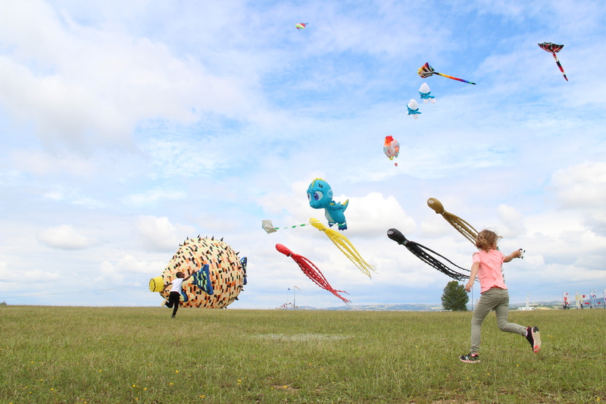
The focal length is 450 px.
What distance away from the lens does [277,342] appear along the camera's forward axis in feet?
30.3

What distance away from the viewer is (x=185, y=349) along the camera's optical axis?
830cm

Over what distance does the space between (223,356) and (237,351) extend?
65 centimetres

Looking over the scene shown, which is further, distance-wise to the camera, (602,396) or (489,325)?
(489,325)

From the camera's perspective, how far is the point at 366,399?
5164mm

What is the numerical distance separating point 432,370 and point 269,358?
2.52 metres

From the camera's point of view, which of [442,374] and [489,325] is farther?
[489,325]

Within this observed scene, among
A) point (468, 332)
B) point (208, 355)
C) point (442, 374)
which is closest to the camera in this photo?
point (442, 374)

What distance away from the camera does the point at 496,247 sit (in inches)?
284

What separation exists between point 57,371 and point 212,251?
11.4m

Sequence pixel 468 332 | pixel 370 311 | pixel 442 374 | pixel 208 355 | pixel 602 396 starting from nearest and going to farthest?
pixel 602 396 → pixel 442 374 → pixel 208 355 → pixel 468 332 → pixel 370 311

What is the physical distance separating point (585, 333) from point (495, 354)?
177 inches

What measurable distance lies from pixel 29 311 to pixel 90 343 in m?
10.9

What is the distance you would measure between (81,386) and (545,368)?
6.21m

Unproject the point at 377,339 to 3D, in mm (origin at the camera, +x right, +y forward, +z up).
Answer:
(1577, 9539, -2915)

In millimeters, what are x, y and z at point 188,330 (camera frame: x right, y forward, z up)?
(-2865, 11266, -3215)

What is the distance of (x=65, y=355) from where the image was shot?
24.8ft

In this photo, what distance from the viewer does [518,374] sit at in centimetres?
602

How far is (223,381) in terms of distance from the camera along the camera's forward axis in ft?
19.2

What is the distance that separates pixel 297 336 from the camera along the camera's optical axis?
10727 mm

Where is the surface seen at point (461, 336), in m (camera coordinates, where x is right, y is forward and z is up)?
(3.57, 10.15, -3.02)

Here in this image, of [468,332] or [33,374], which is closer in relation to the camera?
[33,374]

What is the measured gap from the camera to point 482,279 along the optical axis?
698 cm
